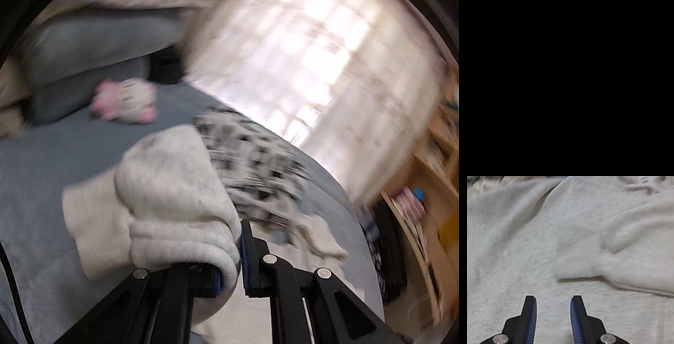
Of the light grey hoodie at pixel column 539, row 248 and the spot at pixel column 620, row 285, which is a longer way from the camera?
the light grey hoodie at pixel column 539, row 248
I'd like the distance from the camera to the spot at pixel column 486, row 308.
250 millimeters
200 millimeters — is the spot at pixel column 522, row 270 closer than that to the camera?
no
What's the camera's distance to the spot at pixel column 656, row 291?
197 millimeters
What's the depth to the spot at pixel column 658, row 192?
271 millimeters
Along the viewing direction, how far away is the spot at pixel column 491, row 283?
273 millimeters
Where along the depth axis is the spot at pixel column 575, row 255, counting from the camera?
244 millimeters
